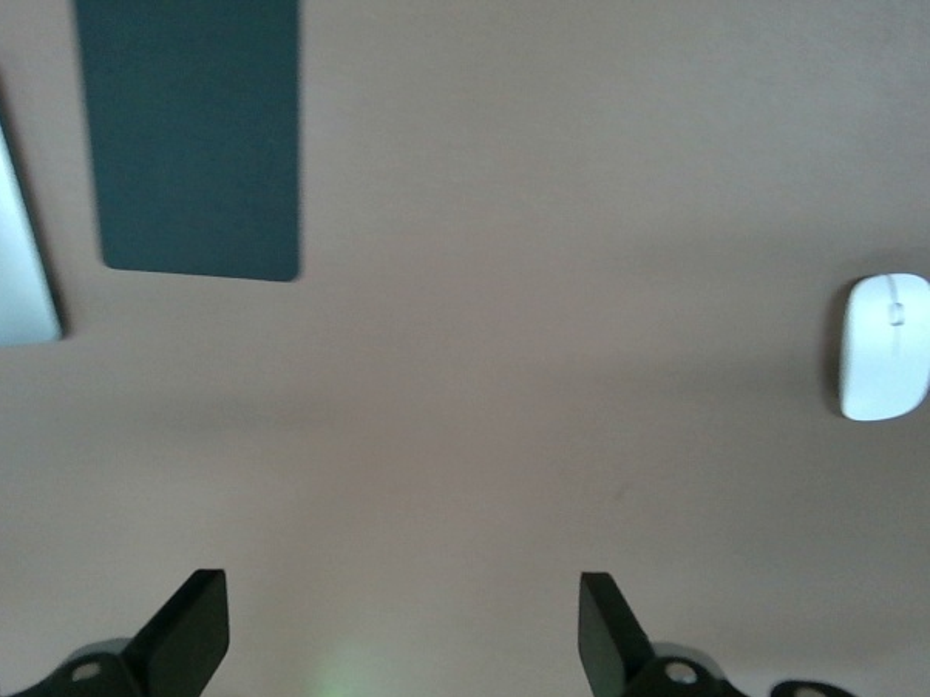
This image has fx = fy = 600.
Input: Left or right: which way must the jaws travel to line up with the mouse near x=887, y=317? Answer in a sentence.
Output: Horizontally, the mouse near x=887, y=317 is offset from the gripper to the right.
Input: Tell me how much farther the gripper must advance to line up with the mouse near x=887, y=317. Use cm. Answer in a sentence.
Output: Projected onto the approach axis, the distance from the fingertips to the mouse near x=887, y=317 comes to 26.7 cm.
